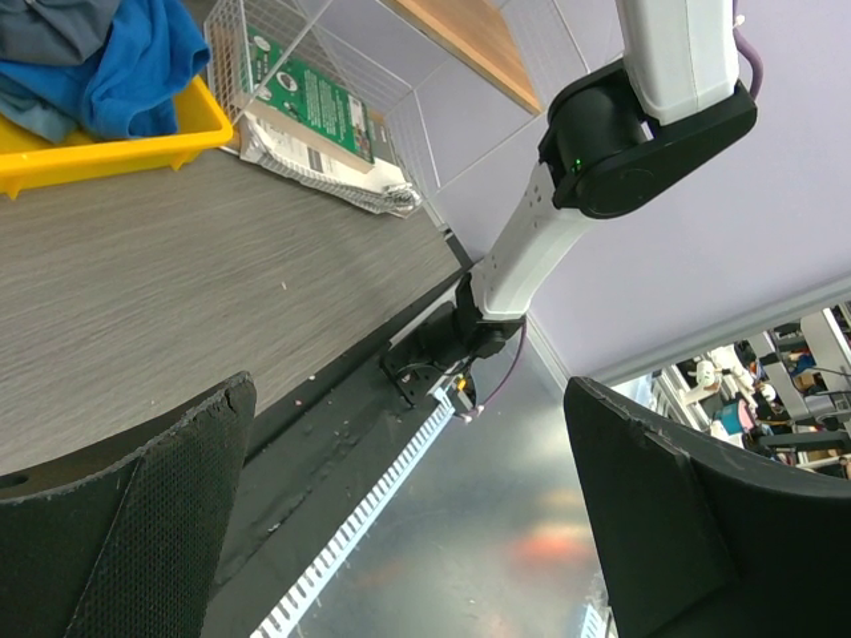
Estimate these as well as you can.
[request] Is the gripper currently to the right of the fabric near [120, 93], so that it must move left?
A: No
B: Yes
[reply] B
[request] Tell the distance of the fingers tips to the yellow plastic tray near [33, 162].
A: 37 centimeters
B: 21 centimeters
[reply] A
[request] After going 76 centimeters forward, am I still short of the fabric near [120, 93]?
A: Yes
B: No
[reply] B
